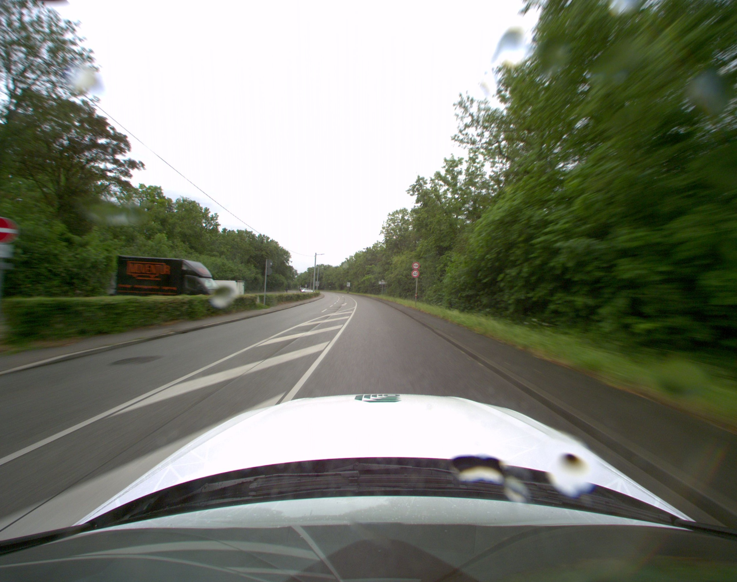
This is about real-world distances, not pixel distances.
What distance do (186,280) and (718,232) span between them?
2082cm

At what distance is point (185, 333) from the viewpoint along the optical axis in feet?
31.3

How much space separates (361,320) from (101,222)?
34.8 meters

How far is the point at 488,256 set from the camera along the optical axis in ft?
37.8

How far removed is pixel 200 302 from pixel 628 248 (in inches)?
606

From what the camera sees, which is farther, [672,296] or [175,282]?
[175,282]

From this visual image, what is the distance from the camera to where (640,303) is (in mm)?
6039

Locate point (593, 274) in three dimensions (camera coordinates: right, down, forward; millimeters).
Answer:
(5465, -365, 6850)

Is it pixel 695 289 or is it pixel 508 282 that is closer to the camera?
pixel 695 289

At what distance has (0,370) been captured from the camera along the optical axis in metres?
5.08

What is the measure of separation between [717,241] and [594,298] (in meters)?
3.80

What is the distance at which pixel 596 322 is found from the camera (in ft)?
24.5

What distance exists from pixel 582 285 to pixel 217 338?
1110 cm

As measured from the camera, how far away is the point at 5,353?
6008mm

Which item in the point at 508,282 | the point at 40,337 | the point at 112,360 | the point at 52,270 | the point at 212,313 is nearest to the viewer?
the point at 112,360

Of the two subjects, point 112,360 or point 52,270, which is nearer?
point 112,360

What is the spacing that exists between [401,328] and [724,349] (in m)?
7.90

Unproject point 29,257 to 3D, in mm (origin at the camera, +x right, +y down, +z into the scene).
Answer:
(-20415, -1842, 16373)

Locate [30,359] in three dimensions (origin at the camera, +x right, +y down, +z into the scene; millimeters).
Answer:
(-7539, 1524, 6060)

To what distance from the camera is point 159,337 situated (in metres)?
8.63

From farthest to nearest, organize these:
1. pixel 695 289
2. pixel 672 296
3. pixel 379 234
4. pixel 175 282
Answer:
pixel 379 234 → pixel 175 282 → pixel 695 289 → pixel 672 296

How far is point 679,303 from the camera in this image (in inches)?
191

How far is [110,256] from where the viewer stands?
2144 centimetres
